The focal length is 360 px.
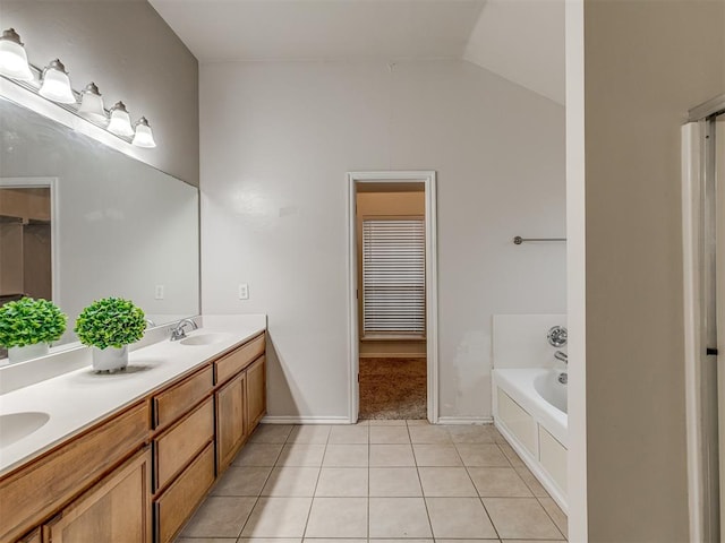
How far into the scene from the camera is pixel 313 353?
2.99 meters

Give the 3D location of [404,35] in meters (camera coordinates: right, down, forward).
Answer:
(0.31, -1.74, 2.65)

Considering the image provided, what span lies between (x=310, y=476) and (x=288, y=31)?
9.97 feet

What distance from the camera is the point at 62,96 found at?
5.25ft

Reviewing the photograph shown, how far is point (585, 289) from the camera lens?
3.40 ft

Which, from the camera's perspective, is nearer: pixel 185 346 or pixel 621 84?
pixel 621 84

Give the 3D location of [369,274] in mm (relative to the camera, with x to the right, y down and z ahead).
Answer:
(107, 41, 5238)

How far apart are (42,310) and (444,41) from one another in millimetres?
2968

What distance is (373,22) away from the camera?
2.51m

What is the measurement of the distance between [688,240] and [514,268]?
6.44 feet

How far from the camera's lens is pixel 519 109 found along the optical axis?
2.93 m

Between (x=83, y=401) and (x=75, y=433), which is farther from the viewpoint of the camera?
(x=83, y=401)

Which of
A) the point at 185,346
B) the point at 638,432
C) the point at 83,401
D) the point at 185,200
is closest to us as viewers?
the point at 638,432

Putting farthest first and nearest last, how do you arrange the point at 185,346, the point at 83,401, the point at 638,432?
the point at 185,346 > the point at 83,401 > the point at 638,432

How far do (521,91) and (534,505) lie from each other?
9.60 ft

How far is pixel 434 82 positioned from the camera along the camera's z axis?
9.64ft

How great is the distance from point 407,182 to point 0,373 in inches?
105

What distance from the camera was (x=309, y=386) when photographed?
2994 mm

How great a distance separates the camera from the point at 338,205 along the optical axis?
296 centimetres

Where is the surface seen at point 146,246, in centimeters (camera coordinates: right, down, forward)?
(-141, -17, 235)

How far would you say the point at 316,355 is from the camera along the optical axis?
299cm

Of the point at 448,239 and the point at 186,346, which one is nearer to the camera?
the point at 186,346

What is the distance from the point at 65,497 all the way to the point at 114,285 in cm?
126
